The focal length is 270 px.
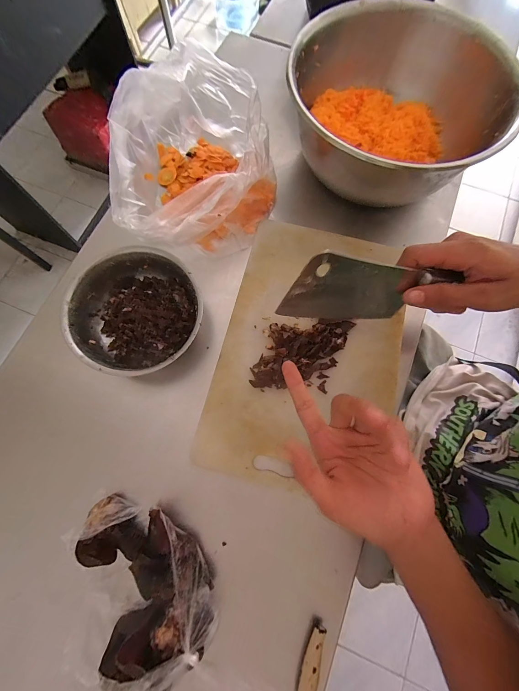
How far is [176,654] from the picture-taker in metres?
0.248

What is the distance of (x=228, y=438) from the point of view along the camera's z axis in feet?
1.071

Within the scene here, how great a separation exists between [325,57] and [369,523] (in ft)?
1.915

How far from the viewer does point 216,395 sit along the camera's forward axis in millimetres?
339

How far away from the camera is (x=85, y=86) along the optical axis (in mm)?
1174

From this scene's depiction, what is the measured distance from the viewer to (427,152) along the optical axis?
0.429m

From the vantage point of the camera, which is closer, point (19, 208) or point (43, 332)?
point (43, 332)

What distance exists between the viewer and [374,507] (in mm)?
212

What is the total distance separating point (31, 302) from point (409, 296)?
147.6 centimetres

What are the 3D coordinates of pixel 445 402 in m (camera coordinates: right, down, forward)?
(0.288, 0.088, 0.424)

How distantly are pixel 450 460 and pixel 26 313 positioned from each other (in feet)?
4.992

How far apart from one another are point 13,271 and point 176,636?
5.047 ft

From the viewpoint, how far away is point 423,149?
427mm

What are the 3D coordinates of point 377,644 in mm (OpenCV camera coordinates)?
(383, 970, 888)

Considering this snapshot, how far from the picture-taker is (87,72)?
44.36 inches

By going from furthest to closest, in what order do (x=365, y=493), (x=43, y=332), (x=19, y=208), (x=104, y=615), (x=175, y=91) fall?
1. (x=19, y=208)
2. (x=43, y=332)
3. (x=175, y=91)
4. (x=104, y=615)
5. (x=365, y=493)

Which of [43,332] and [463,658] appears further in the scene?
[43,332]

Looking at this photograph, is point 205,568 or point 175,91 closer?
point 205,568

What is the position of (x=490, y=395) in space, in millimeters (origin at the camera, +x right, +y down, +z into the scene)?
(339, 73, 400)

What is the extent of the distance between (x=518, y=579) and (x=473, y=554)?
37 mm

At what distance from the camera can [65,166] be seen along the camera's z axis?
1.283 m

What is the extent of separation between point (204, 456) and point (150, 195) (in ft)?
1.237

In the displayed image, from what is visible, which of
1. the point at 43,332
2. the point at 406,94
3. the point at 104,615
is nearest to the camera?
the point at 104,615
